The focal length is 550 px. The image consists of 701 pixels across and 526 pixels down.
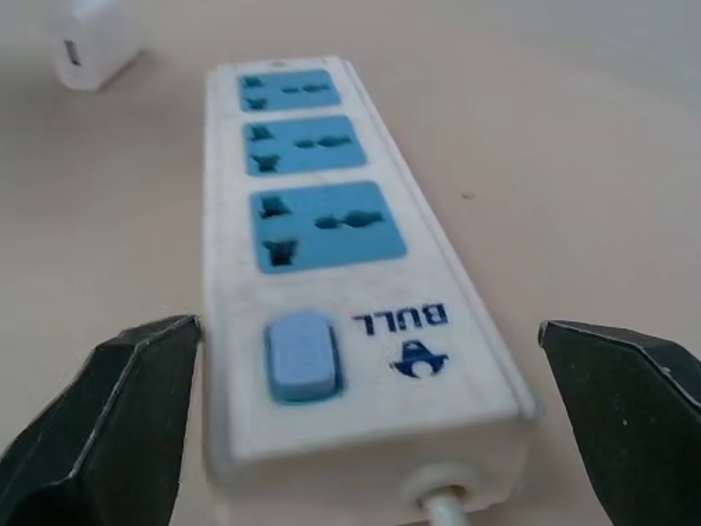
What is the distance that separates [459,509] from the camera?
9.7cm

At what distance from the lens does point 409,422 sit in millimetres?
94

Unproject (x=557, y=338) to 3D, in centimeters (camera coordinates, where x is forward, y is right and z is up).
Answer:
(10.4, 3.9, -1.4)

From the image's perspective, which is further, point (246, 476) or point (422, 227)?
point (422, 227)

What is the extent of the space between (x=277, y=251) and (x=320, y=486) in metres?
0.056

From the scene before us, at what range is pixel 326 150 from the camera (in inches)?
6.34

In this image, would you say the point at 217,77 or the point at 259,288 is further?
the point at 217,77

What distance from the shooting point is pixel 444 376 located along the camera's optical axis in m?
0.099

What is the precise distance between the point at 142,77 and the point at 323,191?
0.211 metres

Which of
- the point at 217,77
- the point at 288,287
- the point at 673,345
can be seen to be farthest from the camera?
the point at 217,77

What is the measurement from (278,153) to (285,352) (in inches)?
3.05

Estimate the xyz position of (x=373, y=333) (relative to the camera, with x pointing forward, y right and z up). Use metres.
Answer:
(0.106, 0.004, -0.014)

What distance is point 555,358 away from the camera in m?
0.103

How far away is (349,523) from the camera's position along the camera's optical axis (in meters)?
0.099

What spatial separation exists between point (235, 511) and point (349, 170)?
0.308 feet

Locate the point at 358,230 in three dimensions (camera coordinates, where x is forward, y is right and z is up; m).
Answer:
(0.131, 0.002, 0.008)

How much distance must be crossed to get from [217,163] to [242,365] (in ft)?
0.252

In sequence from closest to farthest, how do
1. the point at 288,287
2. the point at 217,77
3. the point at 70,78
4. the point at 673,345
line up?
the point at 673,345 → the point at 288,287 → the point at 217,77 → the point at 70,78

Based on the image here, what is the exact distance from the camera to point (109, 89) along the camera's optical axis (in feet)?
0.959

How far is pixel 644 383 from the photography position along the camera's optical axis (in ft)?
0.243

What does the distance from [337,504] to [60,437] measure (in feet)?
0.170

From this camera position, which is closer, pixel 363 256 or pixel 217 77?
pixel 363 256

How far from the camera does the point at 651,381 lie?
73 millimetres
